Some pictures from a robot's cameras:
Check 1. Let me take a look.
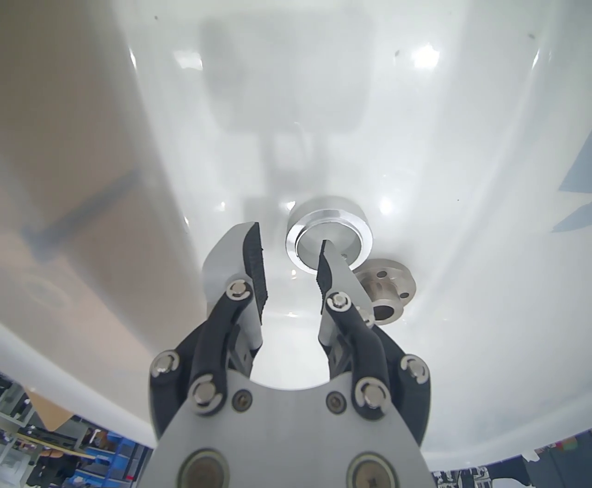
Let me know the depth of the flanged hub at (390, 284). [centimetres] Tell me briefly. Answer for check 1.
Roughly 14.1 cm.

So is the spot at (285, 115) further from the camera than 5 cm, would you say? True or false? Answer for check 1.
True

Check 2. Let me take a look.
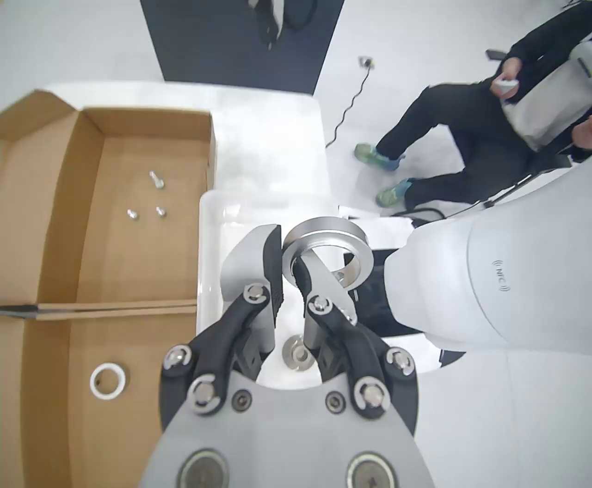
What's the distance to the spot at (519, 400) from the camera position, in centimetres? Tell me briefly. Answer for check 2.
Looks like 111.5 cm.

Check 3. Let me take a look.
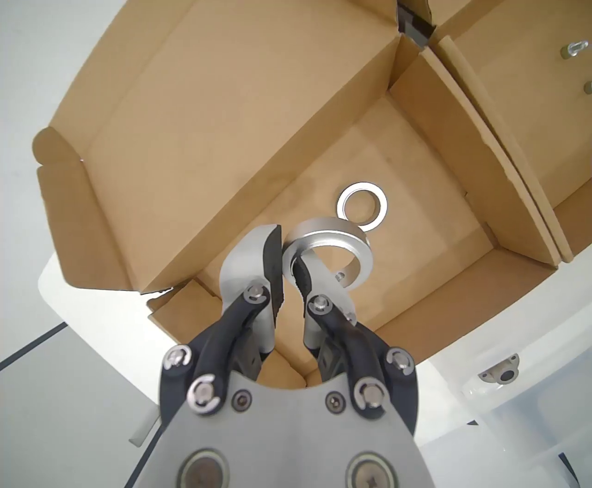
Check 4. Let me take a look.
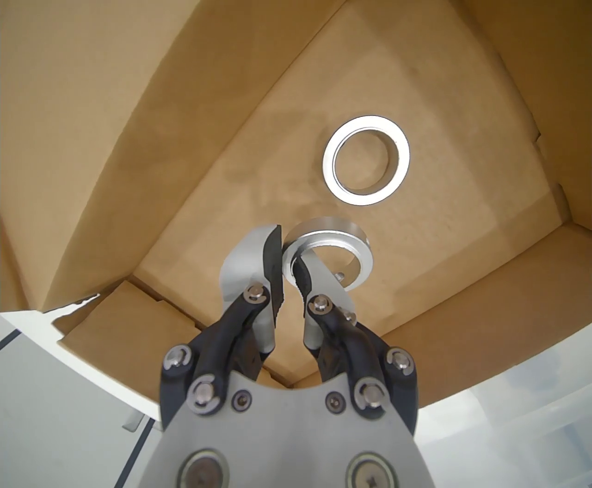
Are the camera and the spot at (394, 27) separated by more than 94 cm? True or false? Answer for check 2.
True

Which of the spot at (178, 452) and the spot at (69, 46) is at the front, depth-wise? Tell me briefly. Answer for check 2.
That would be the spot at (178, 452).

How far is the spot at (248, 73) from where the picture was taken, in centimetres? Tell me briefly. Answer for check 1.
Depth: 8.8 cm.

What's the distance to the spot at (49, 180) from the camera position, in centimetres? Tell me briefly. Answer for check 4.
10.9 cm.

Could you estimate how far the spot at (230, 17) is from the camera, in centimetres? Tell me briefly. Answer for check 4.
Roughly 7.4 cm from the viewpoint.

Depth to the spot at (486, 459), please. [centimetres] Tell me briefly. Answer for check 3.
The spot at (486, 459) sits about 30.4 cm away.

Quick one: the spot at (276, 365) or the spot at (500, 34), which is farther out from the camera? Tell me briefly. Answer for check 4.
It would be the spot at (276, 365).

